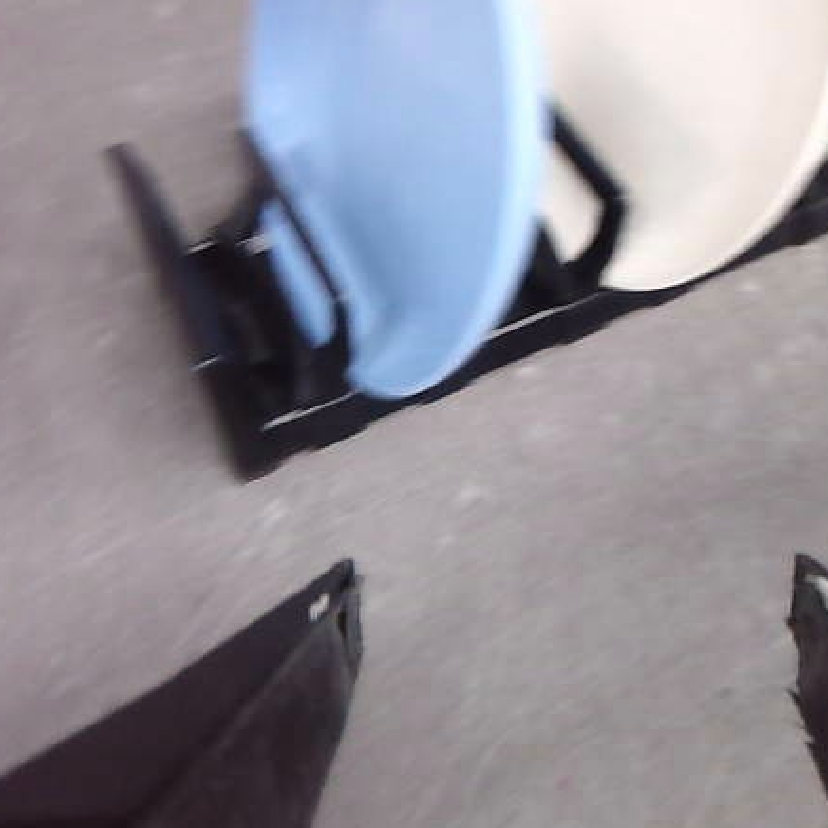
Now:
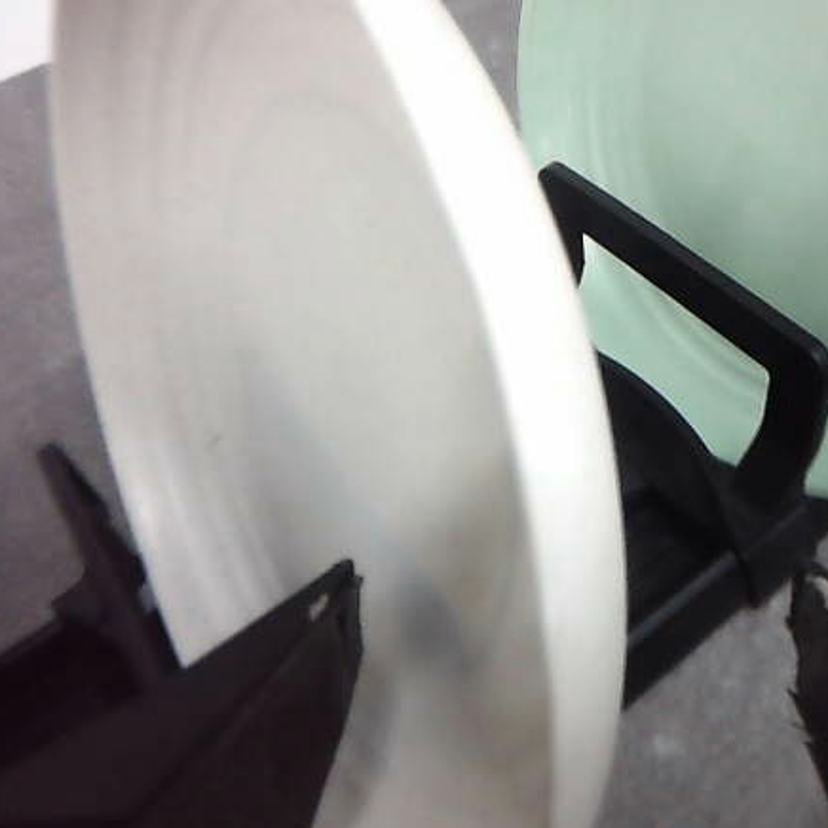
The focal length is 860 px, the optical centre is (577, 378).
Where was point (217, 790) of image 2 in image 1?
on the gripper
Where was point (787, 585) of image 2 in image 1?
[813, 242]
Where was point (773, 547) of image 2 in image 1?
[816, 212]
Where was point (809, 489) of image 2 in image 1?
out of view
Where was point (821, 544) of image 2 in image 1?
out of view
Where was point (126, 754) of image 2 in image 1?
on the gripper
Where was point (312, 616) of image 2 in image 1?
on the gripper
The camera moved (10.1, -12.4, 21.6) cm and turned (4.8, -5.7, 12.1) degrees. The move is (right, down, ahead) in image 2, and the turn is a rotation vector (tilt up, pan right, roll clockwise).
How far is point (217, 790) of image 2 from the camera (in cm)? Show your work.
In image 1: it moves with the camera, so can't triangulate
Depth by eye ≈ 8.2 cm
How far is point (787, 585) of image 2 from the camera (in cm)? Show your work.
In image 1: (813, 242)
Lens distortion: small
With the camera's turn undone = (813, 242) rotated by (-4.8, 5.7, -12.1) degrees = (876, 255)
Disparity in y = 255 − 585 = -330 px
Pixels from centre = 255 − 378 = -123 px
Depth = (focal length × move down − pixels from centre × move ahead) / disparity = (860 × (-12.4) − (-123) × 21.6) / (-330) = (-10664 − (-2656.8)) / (-330) = -8007.2 / (-330) = 24.3 cm
